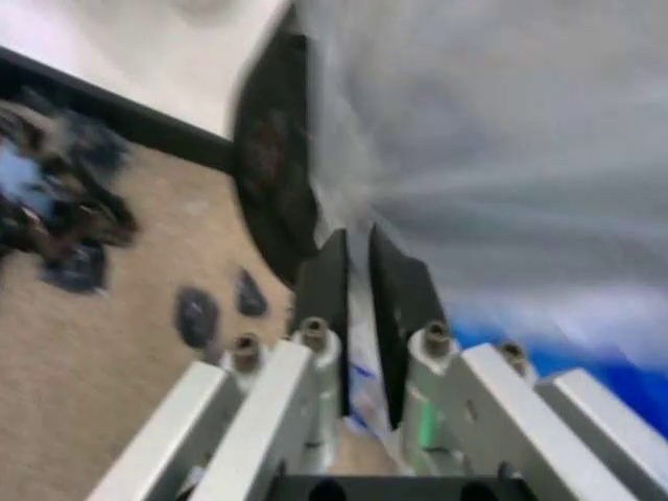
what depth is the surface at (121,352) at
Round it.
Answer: I'd say 35 centimeters.
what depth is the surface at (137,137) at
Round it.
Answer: I'd say 44 centimeters.
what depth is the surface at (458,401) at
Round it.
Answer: I'd say 7 centimeters.
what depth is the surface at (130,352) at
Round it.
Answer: I'd say 36 centimeters.
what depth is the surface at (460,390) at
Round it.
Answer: I'd say 7 centimeters.
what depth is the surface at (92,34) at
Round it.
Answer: I'd say 34 centimeters.
